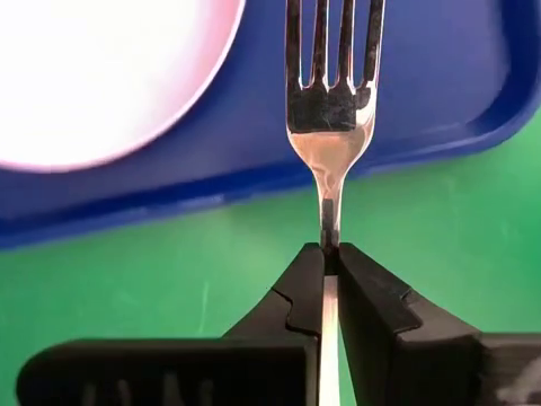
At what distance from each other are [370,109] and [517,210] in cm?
23.1

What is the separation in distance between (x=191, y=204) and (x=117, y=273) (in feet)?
0.262

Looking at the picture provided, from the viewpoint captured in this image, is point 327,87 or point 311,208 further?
point 311,208

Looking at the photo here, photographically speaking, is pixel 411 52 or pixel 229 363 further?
pixel 411 52

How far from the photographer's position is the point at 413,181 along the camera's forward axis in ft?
0.863

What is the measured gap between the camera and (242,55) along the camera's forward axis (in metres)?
0.261

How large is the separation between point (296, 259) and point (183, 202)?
0.616 feet

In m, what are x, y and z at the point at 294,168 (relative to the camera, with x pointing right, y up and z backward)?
(0.018, 0.025, -0.263)

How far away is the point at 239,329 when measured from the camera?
62 mm

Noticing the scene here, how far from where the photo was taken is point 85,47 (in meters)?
0.263

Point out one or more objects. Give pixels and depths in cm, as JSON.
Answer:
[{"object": "fork", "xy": [322, 111], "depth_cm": 9.6}]

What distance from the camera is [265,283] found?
279 millimetres

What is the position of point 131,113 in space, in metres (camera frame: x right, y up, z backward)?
(-0.096, 0.062, -0.262)

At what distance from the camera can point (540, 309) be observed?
0.267 meters

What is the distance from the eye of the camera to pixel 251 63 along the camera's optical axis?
26.1 centimetres

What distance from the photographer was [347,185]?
266 millimetres

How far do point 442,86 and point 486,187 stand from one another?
3.25 inches

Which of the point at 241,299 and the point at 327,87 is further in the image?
the point at 241,299
